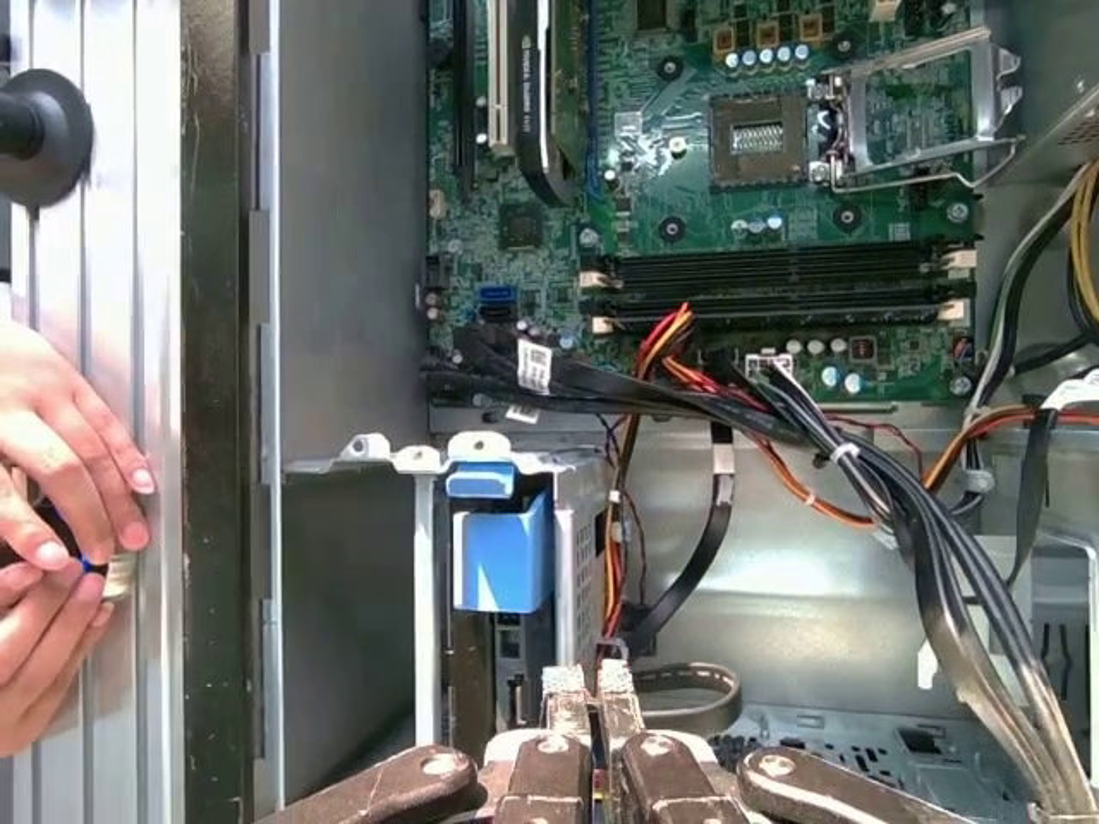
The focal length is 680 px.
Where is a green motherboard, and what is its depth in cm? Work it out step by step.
Location: (689, 189)
Edges: (430, 193), (976, 202)
Size in the image = √((976 − 430)² + (202 − 193)²) = 546 px
Physical size ≈ 24.2 cm
Depth = focal length × physical size ÷ size in the image = 680 × 24.2 ÷ 546 = 30.1 cm
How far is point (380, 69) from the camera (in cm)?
28.8
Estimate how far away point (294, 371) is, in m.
0.215
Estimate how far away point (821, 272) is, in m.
0.290
